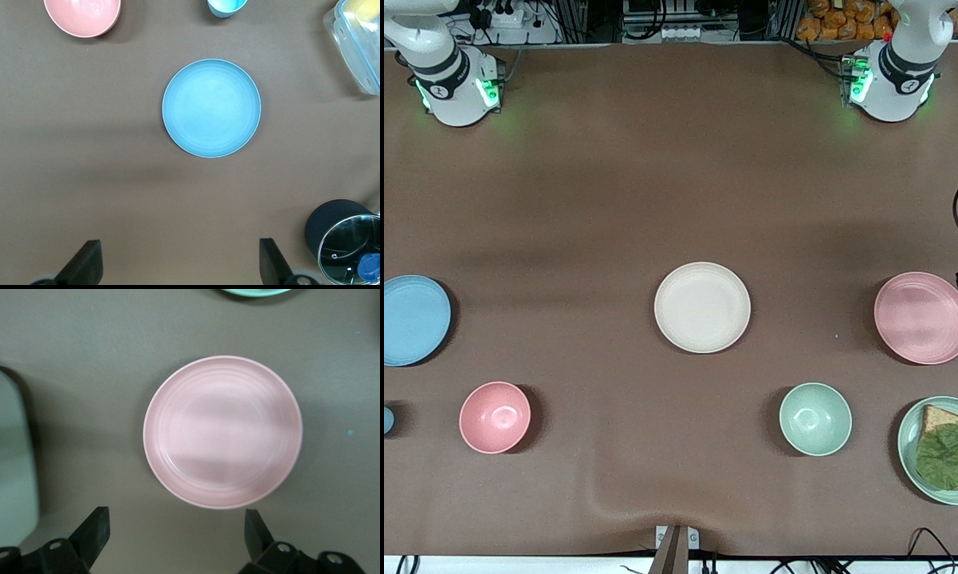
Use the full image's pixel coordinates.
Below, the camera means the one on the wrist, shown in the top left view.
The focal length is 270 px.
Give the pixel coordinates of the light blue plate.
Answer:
(212, 108)

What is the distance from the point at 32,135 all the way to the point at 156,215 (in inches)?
12.60

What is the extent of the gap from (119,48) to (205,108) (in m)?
0.210

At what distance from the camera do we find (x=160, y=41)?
1.762 ft

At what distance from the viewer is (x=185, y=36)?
0.534 metres

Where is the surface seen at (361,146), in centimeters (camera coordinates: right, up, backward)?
(37.2, -0.9, -56.5)

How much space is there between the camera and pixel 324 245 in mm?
533

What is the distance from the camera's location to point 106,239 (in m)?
0.622

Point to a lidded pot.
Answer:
[359, 254]

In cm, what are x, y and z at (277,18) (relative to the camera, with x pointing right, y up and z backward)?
(17.4, 24.5, -52.2)

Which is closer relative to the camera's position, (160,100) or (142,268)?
(160,100)

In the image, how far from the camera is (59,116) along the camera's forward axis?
572 millimetres

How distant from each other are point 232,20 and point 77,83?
338mm

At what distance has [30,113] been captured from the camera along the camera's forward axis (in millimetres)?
573

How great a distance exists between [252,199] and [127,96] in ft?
1.159

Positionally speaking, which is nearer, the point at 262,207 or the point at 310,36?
the point at 310,36

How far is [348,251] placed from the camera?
54.9 centimetres

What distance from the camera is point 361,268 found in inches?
19.44

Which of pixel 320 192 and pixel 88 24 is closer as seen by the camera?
pixel 88 24
